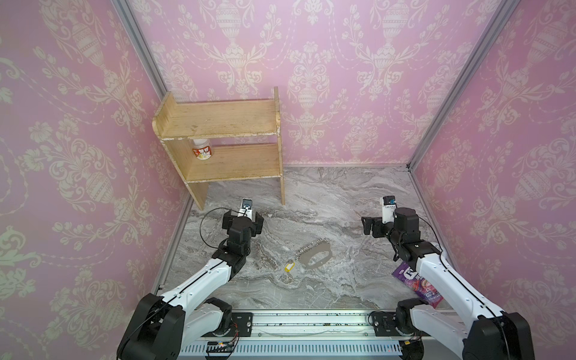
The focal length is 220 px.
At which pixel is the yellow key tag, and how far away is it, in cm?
(288, 267), 87.3 cm
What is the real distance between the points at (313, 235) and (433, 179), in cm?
66.1
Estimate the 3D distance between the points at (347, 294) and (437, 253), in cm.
36.6
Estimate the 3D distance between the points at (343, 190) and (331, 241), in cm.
29.5
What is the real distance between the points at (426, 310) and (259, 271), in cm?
56.1
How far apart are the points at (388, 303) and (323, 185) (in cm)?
58.4
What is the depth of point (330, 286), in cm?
83.1
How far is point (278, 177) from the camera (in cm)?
91.3
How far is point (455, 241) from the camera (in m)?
0.936
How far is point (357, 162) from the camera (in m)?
1.265
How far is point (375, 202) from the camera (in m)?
1.081
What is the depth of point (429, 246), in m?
0.603
